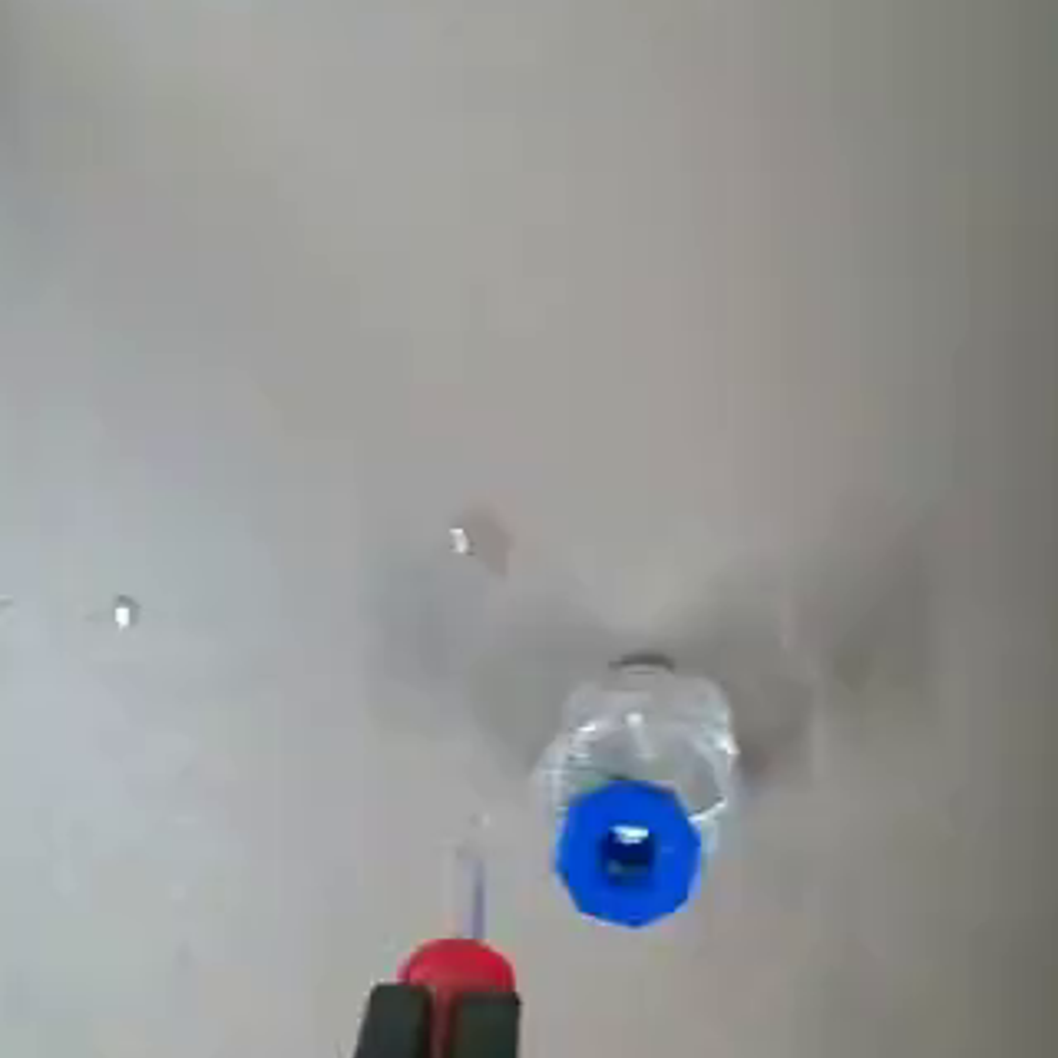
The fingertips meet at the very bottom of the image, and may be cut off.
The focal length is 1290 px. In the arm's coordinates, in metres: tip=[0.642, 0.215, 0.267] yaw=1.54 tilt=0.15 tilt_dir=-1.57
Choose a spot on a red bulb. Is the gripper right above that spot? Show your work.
Red bulb: pixel (451, 963)
Where the gripper would land: (608, 698)
Offset right in the picture ≈ 0.001 m
Offset up in the picture ≈ 0.011 m (measured in the arm's xy plane; from this camera angle, the point appears below the landing spot)
Picture right, in the arm's axes = (cos(yaw), sin(yaw)) = (cos(1.54), sin(1.54)) = (0.031, 1.000)
Picture up, in the arm's axes = (-sin(yaw), cos(yaw)) = (-1.000, 0.031)
Move = offset right × picture right + offset up × picture up = 0.001 × (0.031, 1.000) + 0.011 × (-1.000, 0.031) = (-0.011, 0.001) m
New position = tip + move = (0.642, 0.215) + (-0.011, 0.001) = (0.631, 0.216) m
Distance to move = √((-0.011)² + 0.001²) = 0.011 m
Lined up (within 0.02 m)? 0.011 < 0.02, so yes
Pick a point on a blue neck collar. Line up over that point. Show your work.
Blue neck collar: pixel (619, 851)
Where the gripper would land: (608, 698)
Offset right in the picture ≈ 0.008 m
Offset up in the picture ≈ -0.028 m
Picture right, in the arm's axes = (cos(yaw), sin(yaw)) = (cos(1.54), sin(1.54)) = (0.031, 1.000)
Picture up, in the arm's axes = (-sin(yaw), cos(yaw)) = (-1.000, 0.031)
Move = offset right × picture right + offset up × picture up = 0.008 × (0.031, 1.000) + (-0.028) × (-1.000, 0.031) = (0.028, 0.007) m
New position = tip + move = (0.642, 0.215) + (0.028, 0.007) = (0.670, 0.222) m
Distance to move = √(0.028² + 0.007²) = 0.029 m
Lined up to begin with (within 0.02 m)? 0.029 ≥ 0.02, so no
